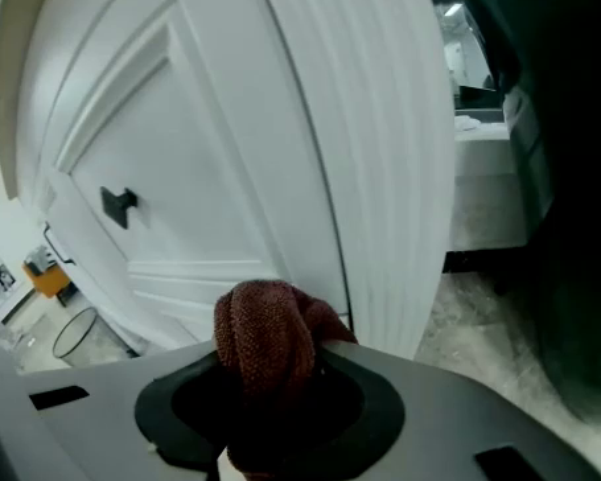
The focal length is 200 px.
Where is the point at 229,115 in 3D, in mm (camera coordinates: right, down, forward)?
(-29, -55, 74)

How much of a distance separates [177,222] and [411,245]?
0.469 ft

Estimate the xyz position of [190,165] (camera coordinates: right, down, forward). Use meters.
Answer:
(-0.058, -0.041, 0.093)

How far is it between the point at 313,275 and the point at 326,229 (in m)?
0.034

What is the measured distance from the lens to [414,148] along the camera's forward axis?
7.1cm

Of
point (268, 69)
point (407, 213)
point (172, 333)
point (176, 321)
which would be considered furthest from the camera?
point (172, 333)

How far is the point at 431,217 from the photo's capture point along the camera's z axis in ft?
0.285

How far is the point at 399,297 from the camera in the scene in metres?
0.121

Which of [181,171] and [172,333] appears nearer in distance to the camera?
[181,171]

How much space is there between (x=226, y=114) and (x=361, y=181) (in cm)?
6.5

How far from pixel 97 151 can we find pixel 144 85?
8.0 centimetres

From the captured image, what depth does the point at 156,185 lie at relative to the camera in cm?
10.6

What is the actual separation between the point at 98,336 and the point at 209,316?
64.5cm

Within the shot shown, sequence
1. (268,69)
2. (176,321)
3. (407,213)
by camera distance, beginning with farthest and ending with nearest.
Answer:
(176,321), (407,213), (268,69)

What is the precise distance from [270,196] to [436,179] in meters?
0.075

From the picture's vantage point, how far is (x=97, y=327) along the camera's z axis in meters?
0.423

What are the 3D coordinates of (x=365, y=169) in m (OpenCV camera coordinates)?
(0.027, -0.029, 0.080)

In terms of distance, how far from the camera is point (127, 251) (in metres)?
0.168

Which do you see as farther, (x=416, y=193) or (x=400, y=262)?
(x=400, y=262)

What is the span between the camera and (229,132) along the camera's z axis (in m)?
0.079

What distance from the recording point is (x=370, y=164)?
0.255 ft

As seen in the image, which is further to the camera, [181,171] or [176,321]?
[176,321]

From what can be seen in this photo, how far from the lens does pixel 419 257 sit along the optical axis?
0.331 ft
